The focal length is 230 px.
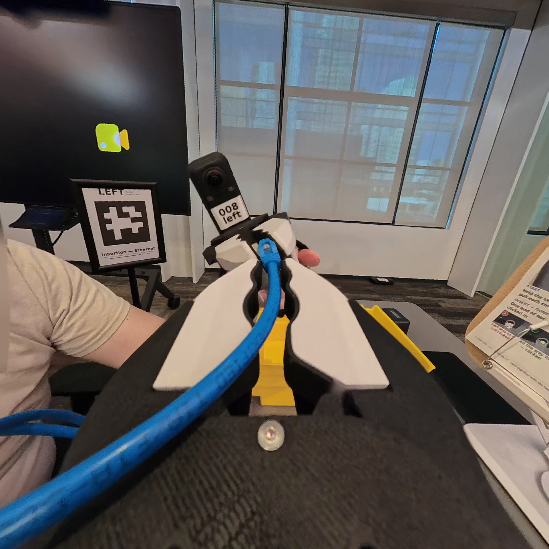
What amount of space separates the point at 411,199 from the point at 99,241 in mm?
3264

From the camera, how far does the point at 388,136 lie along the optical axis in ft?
8.792

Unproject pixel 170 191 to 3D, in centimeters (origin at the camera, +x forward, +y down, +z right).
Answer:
(136.2, -49.3, -61.7)

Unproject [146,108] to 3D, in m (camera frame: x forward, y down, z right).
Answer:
(1.224, -0.880, -0.680)

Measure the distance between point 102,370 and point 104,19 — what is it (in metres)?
1.597

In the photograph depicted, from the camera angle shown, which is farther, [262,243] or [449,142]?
[449,142]

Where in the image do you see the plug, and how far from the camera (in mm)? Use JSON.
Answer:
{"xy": [266, 247], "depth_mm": 149}

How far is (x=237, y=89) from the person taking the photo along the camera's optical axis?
2.483 m

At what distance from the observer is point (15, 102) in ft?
3.947

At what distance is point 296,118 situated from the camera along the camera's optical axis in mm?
2596

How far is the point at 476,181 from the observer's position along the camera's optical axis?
2778mm

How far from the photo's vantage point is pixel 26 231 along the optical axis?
93.04 inches

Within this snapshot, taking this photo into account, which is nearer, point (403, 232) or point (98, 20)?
point (98, 20)

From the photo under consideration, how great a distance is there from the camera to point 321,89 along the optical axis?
98.63 inches

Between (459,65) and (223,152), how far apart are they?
8.887 feet

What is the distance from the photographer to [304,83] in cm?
248.4

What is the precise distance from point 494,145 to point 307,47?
7.720 feet

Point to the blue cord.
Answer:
[237,356]

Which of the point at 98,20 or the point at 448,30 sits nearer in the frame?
the point at 98,20
